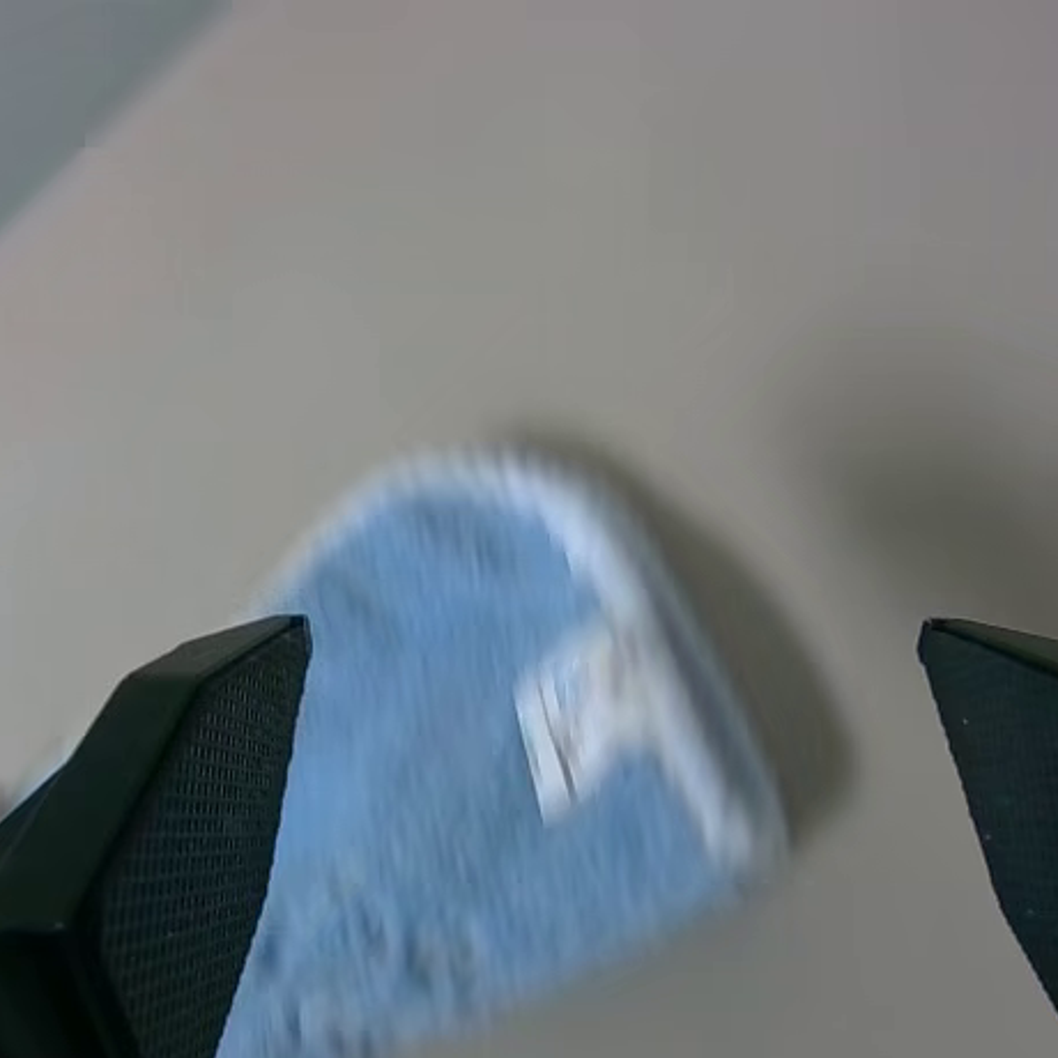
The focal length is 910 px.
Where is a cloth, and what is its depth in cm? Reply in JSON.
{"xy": [530, 787], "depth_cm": 16.8}
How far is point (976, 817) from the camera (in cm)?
9.2
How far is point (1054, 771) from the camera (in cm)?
7.8
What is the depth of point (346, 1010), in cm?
17.1
